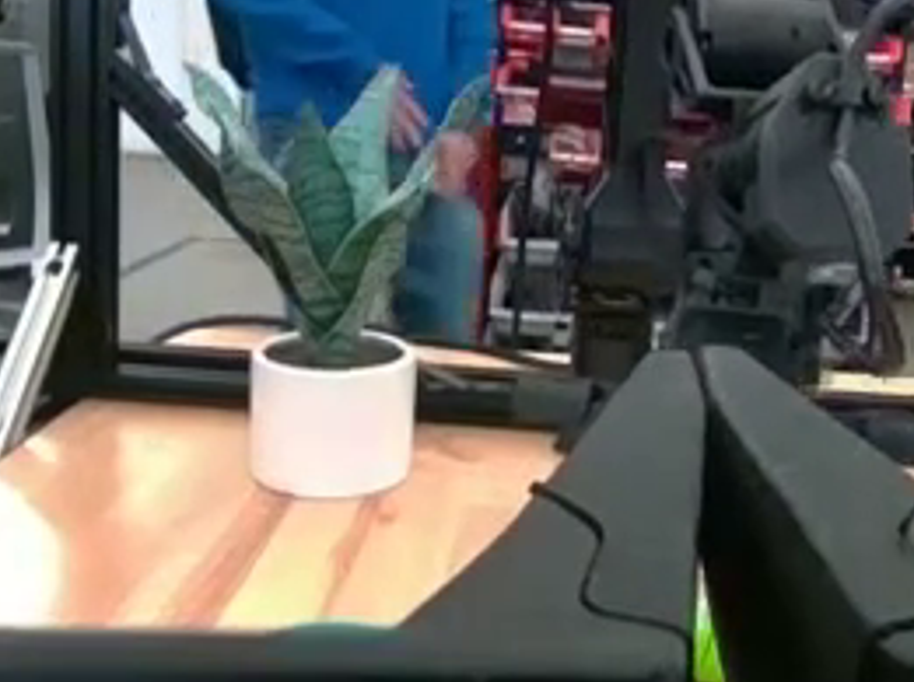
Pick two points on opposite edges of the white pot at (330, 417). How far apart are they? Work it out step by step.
Real size ≈ 9.4 cm
Opposite edges: (250, 416), (414, 416)
Apparent size = 414 - 250 = 164 px
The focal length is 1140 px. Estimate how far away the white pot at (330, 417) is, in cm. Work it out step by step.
Depth = focal length * real size / apparent size = 1140 * 9.4 / 164 = 65.3 cm
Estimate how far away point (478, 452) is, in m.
0.72
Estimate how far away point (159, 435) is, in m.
0.72
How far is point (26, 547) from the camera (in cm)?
56.1
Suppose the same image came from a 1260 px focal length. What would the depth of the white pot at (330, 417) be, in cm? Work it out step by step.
Depth = focal length * real size / apparent size = 1260 * 9.4 / 164 = 72.2 cm
